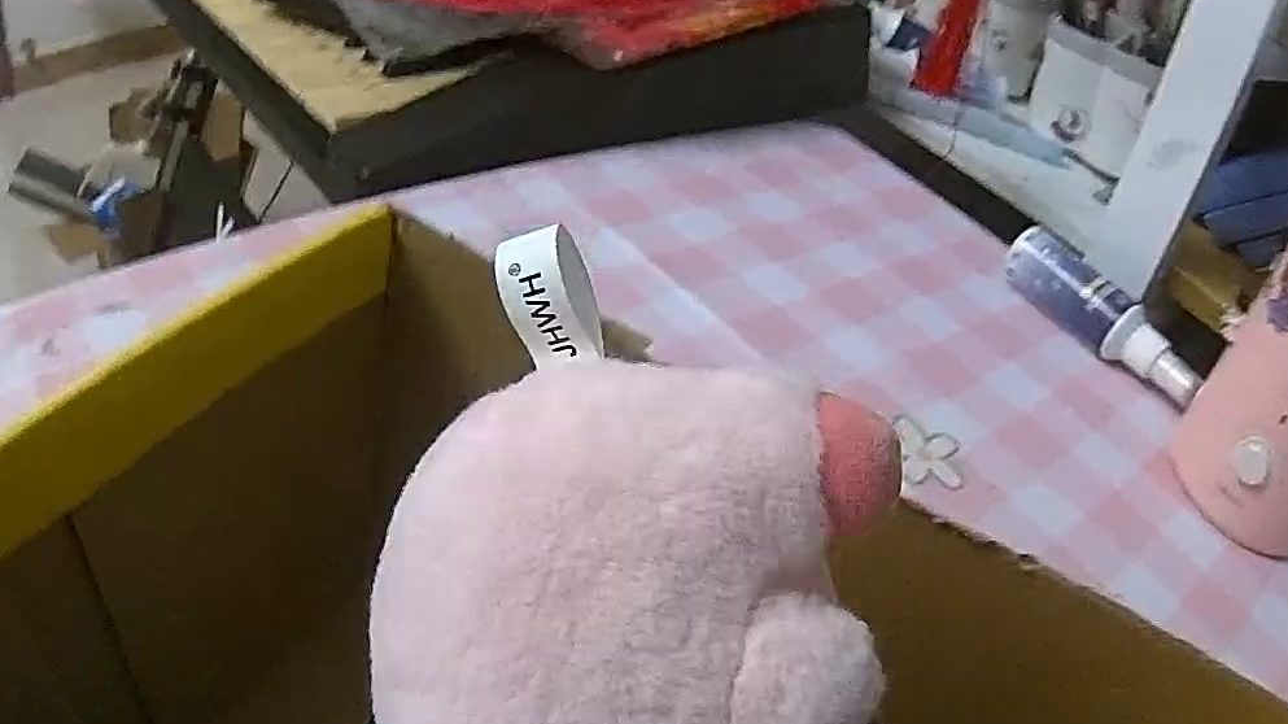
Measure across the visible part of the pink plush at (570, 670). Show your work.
Real size ~ 5.8 cm
Opposite edges: (373, 657), (880, 692)
Apparent size = sqrt((880 - 373)**2 + (692 - 657)**2) = 508 px
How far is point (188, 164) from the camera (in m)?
1.190
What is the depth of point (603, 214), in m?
0.449
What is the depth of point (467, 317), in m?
0.218
